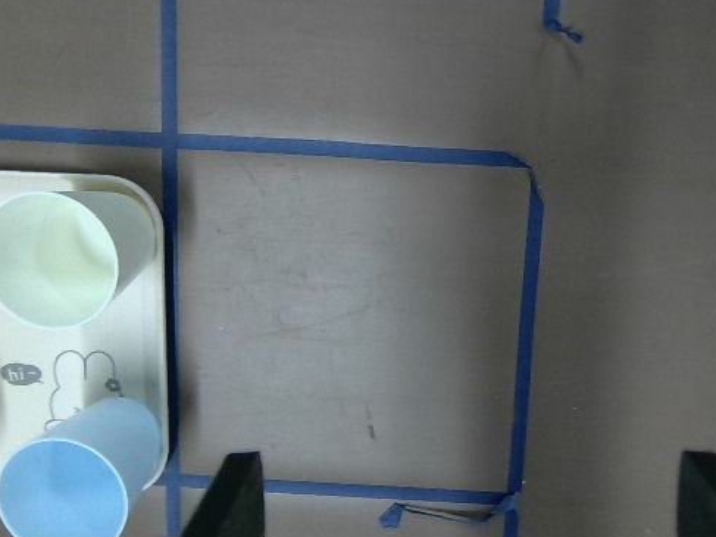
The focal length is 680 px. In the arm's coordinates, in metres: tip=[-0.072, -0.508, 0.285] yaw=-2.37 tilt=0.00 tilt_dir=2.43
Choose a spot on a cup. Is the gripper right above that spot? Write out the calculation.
Cup: at (69, 489)
Spot straight below the gripper: (446, 255)
Offset right in the picture ≈ -0.246 m
Offset up in the picture ≈ -0.143 m
Picture right, in the arm's axes = (cos(yaw), sin(yaw)) = (cos(-2.37), sin(-2.37)) = (-0.717, -0.697)
Picture up, in the arm's axes = (-sin(yaw), cos(yaw)) = (0.697, -0.717)
Move = offset right × picture right + offset up × picture up = -0.246 × (-0.717, -0.697) + (-0.143) × (0.697, -0.717) = (0.077, 0.274) m
Target = tip + move = (-0.072, -0.508) + (0.077, 0.274) = (0.005, -0.234) m
Length of the move = √(0.077² + 0.274²) = 0.285 m
Lined up (within 0.02 m)? 0.285 ≥ 0.02, so no
